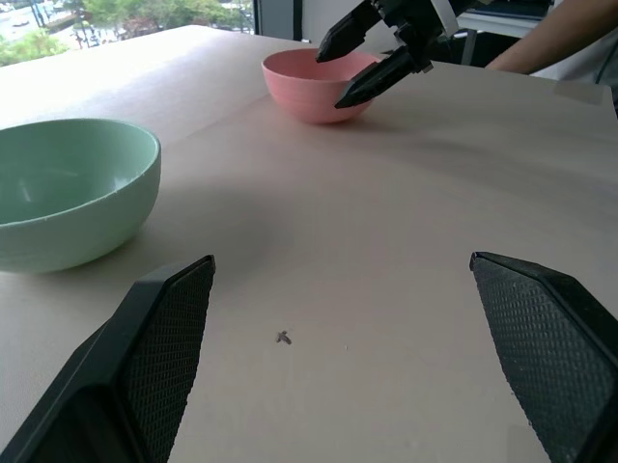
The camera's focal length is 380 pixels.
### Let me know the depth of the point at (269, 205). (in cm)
about 28.7 cm

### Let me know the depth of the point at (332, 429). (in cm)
about 15.9 cm

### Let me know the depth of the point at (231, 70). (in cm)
about 56.6 cm

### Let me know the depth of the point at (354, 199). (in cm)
about 29.4 cm

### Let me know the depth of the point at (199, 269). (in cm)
about 9.2 cm

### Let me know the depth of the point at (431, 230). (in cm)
about 26.4 cm

